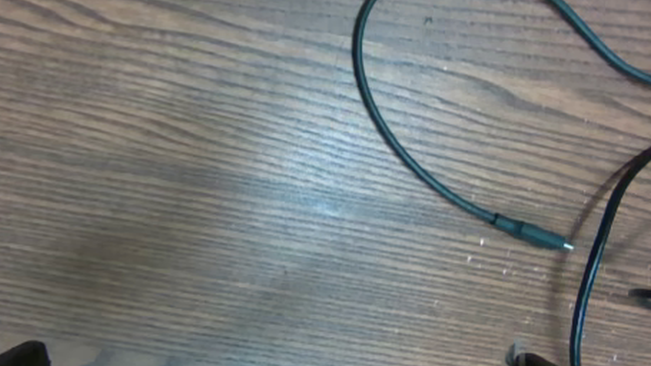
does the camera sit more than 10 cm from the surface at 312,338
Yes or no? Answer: yes
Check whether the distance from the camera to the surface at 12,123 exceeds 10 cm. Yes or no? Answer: yes
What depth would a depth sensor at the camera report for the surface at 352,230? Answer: ~22.6 cm
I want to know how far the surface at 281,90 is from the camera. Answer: ~22.1 cm
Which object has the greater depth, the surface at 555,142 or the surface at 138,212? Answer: the surface at 555,142
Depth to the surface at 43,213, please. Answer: ~20.0 cm
